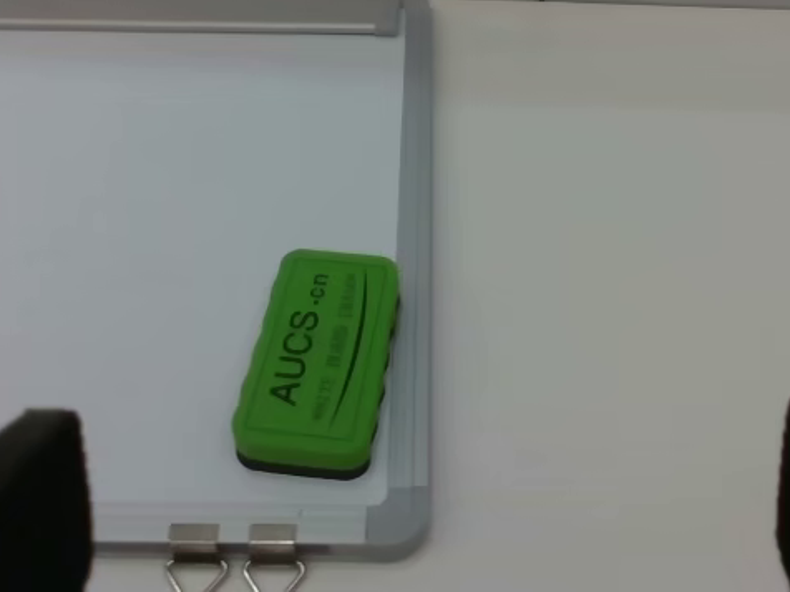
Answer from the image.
### How wide does the eraser measure?
Something like 2.3 inches.

